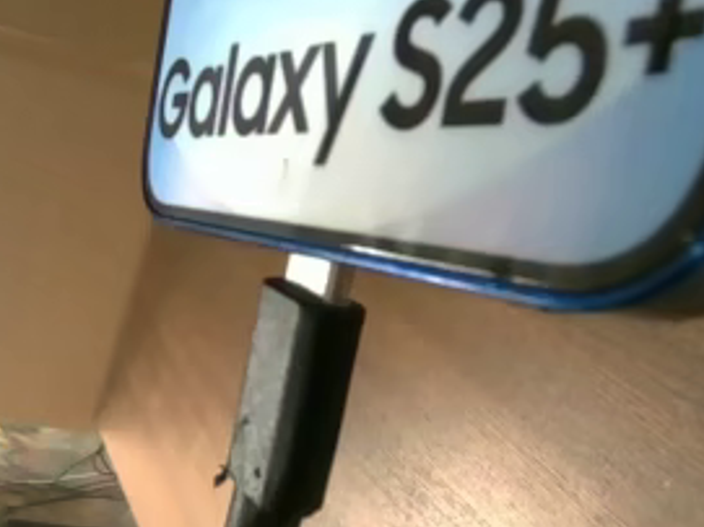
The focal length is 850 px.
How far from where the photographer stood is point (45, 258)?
0.836 meters

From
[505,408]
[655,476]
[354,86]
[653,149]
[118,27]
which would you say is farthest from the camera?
[118,27]

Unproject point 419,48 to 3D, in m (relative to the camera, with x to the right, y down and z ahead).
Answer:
(0.005, -0.016, 0.062)

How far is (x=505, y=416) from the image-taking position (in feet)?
1.348

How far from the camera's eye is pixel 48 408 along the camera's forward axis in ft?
2.932

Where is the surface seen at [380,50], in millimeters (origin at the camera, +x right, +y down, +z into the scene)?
(2, -16, 66)

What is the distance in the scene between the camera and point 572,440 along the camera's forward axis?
1.232 ft

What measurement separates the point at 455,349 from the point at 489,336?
2.5cm

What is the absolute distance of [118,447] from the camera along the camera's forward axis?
2.734 ft

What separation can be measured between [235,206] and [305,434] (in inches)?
0.99

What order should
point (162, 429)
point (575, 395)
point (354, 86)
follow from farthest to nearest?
point (162, 429) > point (575, 395) > point (354, 86)

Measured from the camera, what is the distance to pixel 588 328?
0.381 metres

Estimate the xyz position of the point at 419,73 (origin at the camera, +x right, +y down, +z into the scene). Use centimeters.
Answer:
(0.5, -1.4, 6.2)

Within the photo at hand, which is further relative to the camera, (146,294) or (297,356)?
(146,294)

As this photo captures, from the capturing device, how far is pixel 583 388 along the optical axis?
1.237ft

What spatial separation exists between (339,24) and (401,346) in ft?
1.380

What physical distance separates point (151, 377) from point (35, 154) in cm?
24.6

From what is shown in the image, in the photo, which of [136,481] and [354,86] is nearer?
[354,86]

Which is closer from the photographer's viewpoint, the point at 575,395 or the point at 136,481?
the point at 575,395

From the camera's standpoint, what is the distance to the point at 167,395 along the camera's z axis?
2.476 feet

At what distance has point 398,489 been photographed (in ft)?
1.520

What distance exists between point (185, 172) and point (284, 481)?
0.035 m
